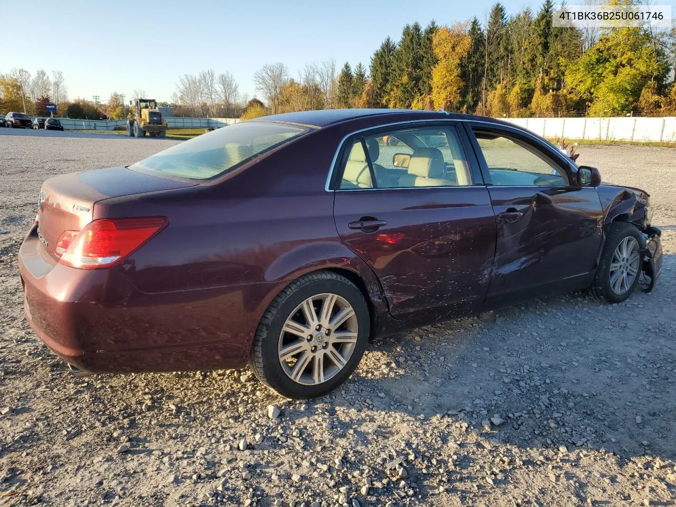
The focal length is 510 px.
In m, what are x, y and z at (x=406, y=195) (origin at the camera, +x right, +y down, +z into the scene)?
(0.44, -0.37, 3.25)

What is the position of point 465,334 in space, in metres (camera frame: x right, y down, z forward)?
(1.01, 0.64, 4.02)

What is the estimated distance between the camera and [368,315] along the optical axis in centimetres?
315

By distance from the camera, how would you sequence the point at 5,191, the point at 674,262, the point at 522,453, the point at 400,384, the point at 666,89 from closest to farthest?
the point at 522,453, the point at 400,384, the point at 674,262, the point at 5,191, the point at 666,89

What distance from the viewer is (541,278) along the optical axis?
4070mm

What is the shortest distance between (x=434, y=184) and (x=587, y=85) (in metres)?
59.7

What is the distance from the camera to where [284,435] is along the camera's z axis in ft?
8.82

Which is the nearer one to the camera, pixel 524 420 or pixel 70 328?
pixel 70 328

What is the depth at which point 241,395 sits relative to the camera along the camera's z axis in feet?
10.0

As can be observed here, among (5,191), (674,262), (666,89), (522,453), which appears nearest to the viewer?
(522,453)

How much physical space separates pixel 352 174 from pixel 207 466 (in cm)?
179

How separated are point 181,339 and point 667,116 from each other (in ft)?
155

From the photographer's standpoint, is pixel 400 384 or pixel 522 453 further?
pixel 400 384

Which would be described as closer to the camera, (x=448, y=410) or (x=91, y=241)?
(x=91, y=241)

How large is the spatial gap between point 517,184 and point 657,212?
23.3 ft

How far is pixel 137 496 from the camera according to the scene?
7.25 feet

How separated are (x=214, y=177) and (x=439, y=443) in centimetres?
187

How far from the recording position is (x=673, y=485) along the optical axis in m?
2.41

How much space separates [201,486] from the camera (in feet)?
7.50

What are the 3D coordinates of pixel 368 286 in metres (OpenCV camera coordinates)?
(0.19, 0.20, 3.11)

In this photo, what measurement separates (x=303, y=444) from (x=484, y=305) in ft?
5.96

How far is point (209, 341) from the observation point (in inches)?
105

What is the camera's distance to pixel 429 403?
3.04 metres
